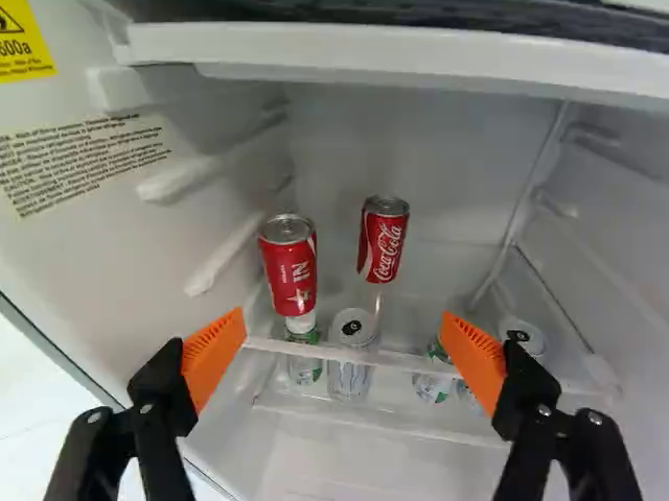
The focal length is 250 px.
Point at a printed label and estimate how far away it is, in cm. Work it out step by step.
Location: (89, 162)
Opposite edges: (77, 122), (90, 191)
Size in pixels = sqrt((90 - 77)^2 + (191 - 122)^2) = 70 px
Real size ≈ 3.2 cm
Distance = focal length * real size / size in pixels = 250 * 3.2 / 70 = 11.4 cm
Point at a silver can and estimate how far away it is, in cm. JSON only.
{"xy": [348, 382], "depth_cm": 32.7}
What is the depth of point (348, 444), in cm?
48.3
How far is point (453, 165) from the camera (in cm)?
37.7
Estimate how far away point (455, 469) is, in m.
0.45
